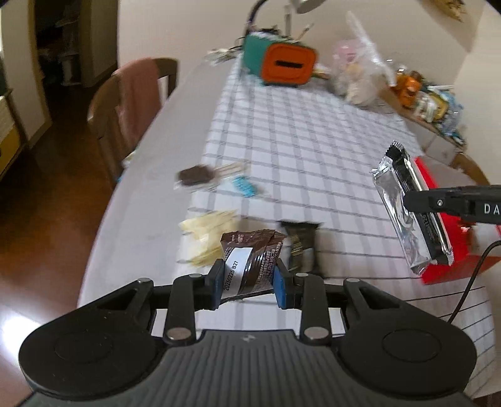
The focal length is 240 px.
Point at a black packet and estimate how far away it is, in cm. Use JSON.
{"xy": [302, 247], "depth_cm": 26.8}
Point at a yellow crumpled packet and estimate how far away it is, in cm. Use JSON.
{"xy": [208, 233], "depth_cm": 26.2}
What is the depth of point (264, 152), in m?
0.418
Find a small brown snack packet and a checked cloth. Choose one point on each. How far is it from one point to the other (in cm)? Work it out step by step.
Small brown snack packet: pixel (250, 260), depth ≈ 12.9 cm
Checked cloth: pixel (307, 141), depth ≈ 47.6 cm
Offset across the image ≈ 21.3 cm
Depth offset = 47.6 − 12.9 = 34.7 cm
Total distance = √(offset across the image² + depth offset²) = √(21.3² + 34.7²) = 40.7 cm
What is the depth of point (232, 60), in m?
0.745
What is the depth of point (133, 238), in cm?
26.7
